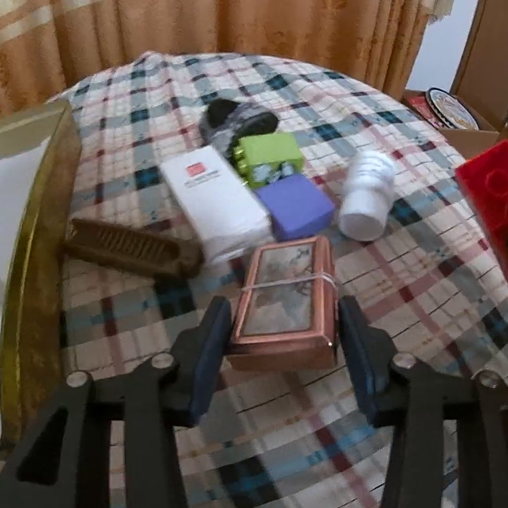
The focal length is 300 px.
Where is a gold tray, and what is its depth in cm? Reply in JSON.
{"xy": [31, 292], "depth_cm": 10.8}
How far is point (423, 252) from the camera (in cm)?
18.0
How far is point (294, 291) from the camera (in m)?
0.123
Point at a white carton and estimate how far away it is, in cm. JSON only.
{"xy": [231, 222], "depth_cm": 16.0}
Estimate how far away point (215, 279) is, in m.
0.165
